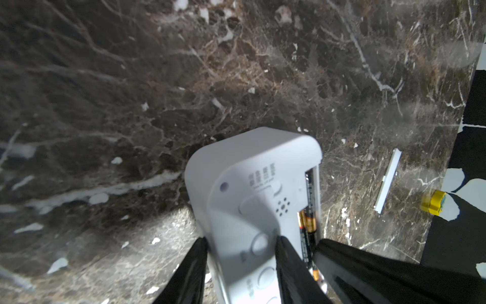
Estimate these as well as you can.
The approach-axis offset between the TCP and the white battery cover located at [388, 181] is 15.3 centimeters.
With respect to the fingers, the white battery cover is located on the right.
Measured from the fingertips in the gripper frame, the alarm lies 0.5 centimeters right, 4.4 centimeters up and 0.3 centimeters forward.
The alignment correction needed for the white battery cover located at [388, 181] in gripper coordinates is 23.5 centimeters right and 7.6 centimeters down.
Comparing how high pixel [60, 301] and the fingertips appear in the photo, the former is lower.
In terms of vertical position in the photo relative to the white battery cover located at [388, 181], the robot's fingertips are further down.
